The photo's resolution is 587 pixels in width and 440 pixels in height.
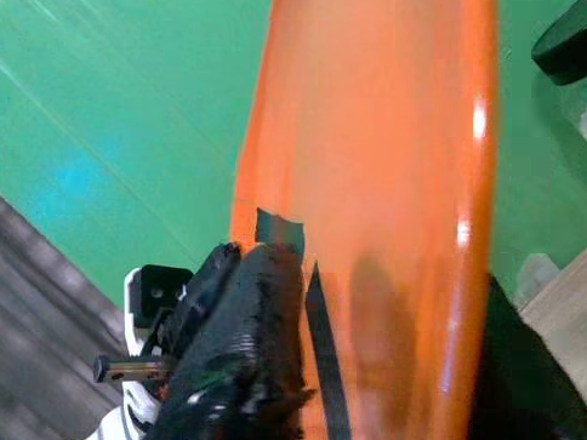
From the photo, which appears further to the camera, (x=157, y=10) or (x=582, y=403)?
(x=157, y=10)

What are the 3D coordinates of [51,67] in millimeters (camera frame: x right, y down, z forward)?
(-203, -128, 421)

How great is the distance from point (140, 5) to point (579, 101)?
1.108 feet

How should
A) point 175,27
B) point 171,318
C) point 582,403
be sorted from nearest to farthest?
point 582,403
point 171,318
point 175,27

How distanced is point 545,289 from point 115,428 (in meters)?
0.342

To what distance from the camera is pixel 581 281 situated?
0.365 meters

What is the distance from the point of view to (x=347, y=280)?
0.392 ft

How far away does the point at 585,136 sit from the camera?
329 mm

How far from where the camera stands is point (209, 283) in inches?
10.19

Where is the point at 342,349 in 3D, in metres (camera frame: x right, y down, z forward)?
(0.012, 0.031, 0.114)

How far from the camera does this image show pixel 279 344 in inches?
2.64

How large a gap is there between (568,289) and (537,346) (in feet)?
1.169

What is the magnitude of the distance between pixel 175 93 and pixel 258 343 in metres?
0.374

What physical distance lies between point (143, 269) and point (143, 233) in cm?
8.0

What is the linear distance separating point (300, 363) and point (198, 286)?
204 mm

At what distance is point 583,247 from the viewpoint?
0.386m

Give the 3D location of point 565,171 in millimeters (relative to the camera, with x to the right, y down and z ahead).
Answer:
(217, -39, 377)

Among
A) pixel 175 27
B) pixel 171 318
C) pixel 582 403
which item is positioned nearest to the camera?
pixel 582 403

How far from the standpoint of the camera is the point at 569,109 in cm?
32.2

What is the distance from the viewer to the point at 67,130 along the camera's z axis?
1.397 feet

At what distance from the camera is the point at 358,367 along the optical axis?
10.7 centimetres
